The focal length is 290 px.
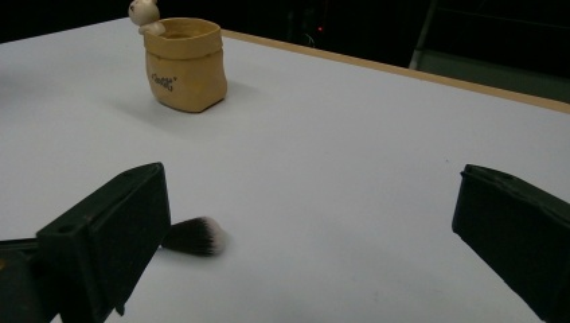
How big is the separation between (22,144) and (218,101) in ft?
0.595

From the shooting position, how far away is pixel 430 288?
6.28 inches

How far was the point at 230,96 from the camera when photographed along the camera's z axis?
34.1cm

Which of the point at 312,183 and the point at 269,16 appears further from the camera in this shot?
the point at 269,16

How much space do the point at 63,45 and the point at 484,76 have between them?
165.4 centimetres

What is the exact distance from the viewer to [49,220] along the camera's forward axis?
0.193 metres

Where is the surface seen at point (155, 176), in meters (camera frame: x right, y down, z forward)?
(-0.035, 0.004, 0.079)

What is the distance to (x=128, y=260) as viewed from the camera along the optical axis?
68 millimetres

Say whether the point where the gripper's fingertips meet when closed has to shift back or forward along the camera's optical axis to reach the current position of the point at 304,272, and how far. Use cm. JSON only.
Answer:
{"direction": "forward", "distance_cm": 5.4}

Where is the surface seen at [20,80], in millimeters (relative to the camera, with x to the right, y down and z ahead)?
(-328, -101, 361)

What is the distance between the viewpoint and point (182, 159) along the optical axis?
246mm

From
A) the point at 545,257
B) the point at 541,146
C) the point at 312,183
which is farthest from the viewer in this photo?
the point at 541,146

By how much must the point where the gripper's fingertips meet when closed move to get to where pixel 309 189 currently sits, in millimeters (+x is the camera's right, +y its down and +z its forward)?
(11, 14, 110)

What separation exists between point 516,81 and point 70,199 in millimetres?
1741

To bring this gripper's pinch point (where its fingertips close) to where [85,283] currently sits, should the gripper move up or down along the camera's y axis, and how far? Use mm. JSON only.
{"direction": "down", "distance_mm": 17}

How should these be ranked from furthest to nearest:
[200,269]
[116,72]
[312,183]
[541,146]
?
1. [116,72]
2. [541,146]
3. [312,183]
4. [200,269]

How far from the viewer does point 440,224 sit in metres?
0.196

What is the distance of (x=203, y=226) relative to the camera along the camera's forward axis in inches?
6.67

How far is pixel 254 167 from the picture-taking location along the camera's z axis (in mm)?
240

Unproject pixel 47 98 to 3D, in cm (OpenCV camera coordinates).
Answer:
(-26.5, -7.0, 32.5)

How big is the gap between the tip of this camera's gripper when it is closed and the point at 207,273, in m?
0.093

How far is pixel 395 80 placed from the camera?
1.294 feet

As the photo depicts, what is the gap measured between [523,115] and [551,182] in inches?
4.96

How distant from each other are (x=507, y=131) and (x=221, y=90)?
0.300 meters

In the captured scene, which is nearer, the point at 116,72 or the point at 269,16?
the point at 116,72

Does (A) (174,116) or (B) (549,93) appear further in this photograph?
(B) (549,93)

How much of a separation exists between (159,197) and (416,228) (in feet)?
0.556
